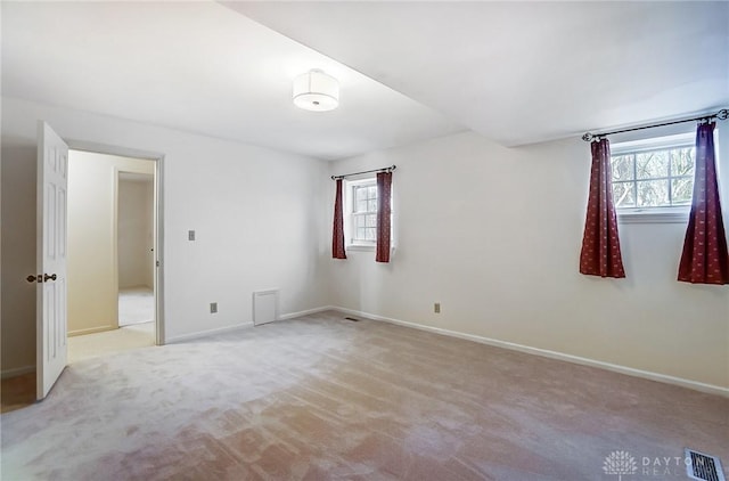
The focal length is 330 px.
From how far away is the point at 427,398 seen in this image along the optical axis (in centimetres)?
254

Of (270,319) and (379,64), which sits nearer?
(379,64)

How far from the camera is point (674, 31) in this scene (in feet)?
5.30

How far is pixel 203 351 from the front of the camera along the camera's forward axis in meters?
3.56

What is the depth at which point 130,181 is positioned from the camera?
806 cm

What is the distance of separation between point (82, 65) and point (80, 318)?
335 cm

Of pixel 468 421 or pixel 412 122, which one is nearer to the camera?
pixel 468 421

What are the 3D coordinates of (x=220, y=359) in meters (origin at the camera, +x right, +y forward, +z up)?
(-1.44, 3.32, -1.19)

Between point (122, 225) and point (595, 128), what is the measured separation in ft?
30.7

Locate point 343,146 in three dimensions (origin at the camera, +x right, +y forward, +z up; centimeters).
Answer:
(-30, 467, 132)

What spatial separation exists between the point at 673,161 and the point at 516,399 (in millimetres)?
2468

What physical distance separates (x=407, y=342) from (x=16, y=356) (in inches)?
148

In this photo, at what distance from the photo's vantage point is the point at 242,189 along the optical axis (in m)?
4.49

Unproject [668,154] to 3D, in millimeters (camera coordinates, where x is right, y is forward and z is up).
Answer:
(2673, 2932, 757)

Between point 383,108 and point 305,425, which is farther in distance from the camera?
point 383,108

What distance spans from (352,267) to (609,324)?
10.8 feet

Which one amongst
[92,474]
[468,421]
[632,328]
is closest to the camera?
[92,474]

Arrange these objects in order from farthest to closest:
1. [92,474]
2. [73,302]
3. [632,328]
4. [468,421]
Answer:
[73,302]
[632,328]
[468,421]
[92,474]

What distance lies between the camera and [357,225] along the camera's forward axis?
541cm

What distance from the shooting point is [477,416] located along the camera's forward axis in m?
2.27

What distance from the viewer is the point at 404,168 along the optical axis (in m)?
4.60

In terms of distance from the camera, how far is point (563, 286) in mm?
3371

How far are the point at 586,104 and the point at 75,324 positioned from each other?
598cm
